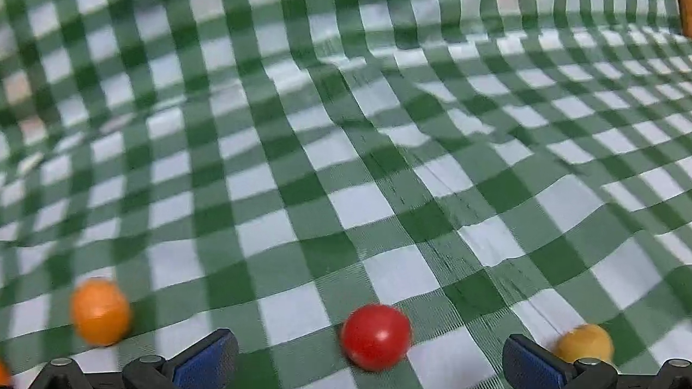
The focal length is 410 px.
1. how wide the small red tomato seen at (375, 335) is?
Roughly 2.9 centimeters.
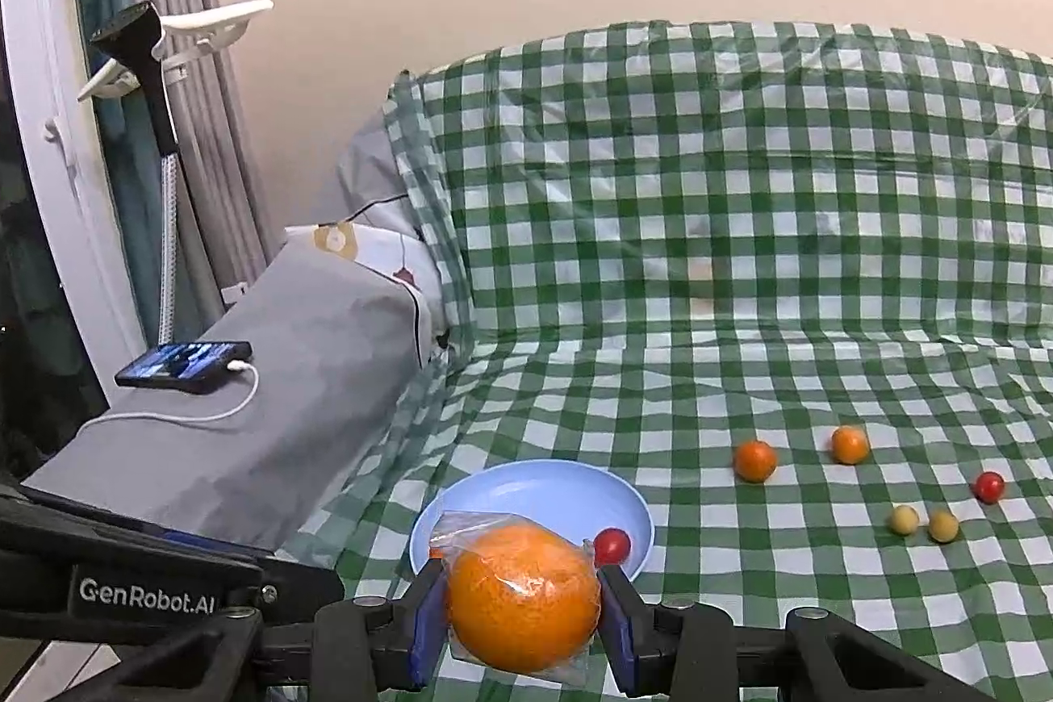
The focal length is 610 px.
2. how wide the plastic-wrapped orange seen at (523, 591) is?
Roughly 3.2 centimeters.
